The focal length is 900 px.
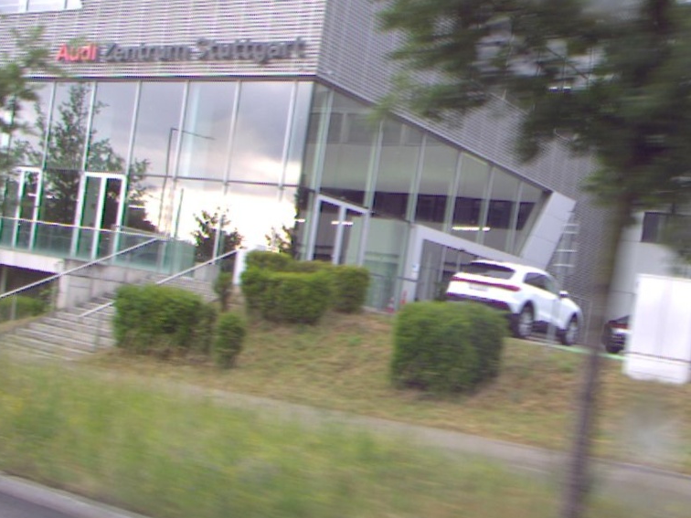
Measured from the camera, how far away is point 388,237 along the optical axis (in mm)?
56699

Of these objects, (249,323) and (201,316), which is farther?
(249,323)

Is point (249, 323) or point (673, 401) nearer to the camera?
point (673, 401)

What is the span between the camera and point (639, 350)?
49.9 ft

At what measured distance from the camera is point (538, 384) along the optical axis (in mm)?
15307

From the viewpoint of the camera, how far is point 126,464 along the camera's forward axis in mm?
7953

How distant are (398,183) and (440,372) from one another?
139ft

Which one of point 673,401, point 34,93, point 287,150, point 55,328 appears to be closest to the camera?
point 673,401

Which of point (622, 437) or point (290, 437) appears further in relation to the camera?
point (622, 437)

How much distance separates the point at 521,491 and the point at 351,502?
1631 millimetres

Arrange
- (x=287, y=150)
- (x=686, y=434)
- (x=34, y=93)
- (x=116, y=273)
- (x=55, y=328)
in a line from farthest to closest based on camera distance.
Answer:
(x=287, y=150) > (x=116, y=273) > (x=55, y=328) > (x=34, y=93) > (x=686, y=434)

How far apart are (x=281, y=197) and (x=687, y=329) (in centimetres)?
1705

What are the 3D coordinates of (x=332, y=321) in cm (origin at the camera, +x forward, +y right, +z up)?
(1979, -26, -131)

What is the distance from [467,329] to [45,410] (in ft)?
23.9

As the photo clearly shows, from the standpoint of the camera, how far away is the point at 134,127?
34525 millimetres

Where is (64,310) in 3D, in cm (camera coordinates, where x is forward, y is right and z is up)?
(2335, -671, -129)

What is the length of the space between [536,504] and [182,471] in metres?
3.05

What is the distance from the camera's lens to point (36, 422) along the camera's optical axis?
9.34 m

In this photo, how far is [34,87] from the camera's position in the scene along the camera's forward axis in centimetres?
1582

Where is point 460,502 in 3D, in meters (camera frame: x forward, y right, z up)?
(7.28, 0.94, -1.93)

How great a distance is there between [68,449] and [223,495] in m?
2.24

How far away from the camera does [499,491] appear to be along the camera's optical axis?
304 inches

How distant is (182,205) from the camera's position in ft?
108
